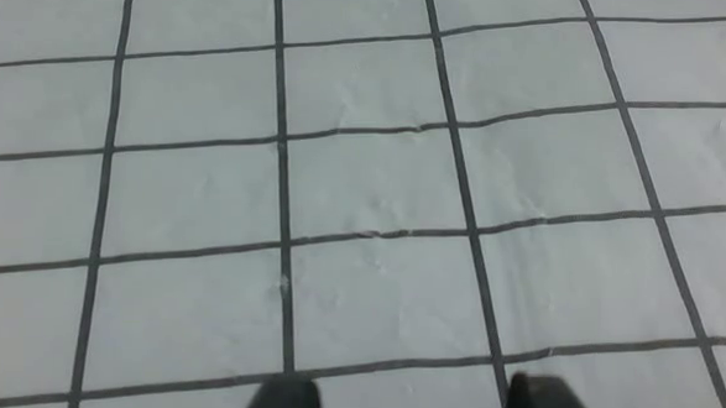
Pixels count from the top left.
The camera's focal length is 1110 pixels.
How far into the scene is the point at 41,103, counting from the camera? [inches] No need to be exact. Digits only. Answer: 13
How far into the scene is the point at 534,19, counting from the camera? [inches] No need to be exact. Digits only. Answer: 14
How far into the scene is the point at 585,176, counting from the camera? [inches] No need to be exact. Digits only. Answer: 12
How far into the scene is the point at 513,14, counting from the camera? [inches] No need to be exact. Digits only. Answer: 14
How far into the scene is the point at 454,167, counting from the camera? [inches] No need to be exact. Digits only. Answer: 12
How far into the scene is the point at 158,181, counting from the camera? [inches] No need to be exact. Digits only. Answer: 12
Taking depth into account, what's the distance between the point at 513,14 and the point at 585,176? [inches] No need to be exact. Digits only. Answer: 3
Guess how far the point at 398,221 is from the lens. [inches] No need to be exact. Digits only. Answer: 12
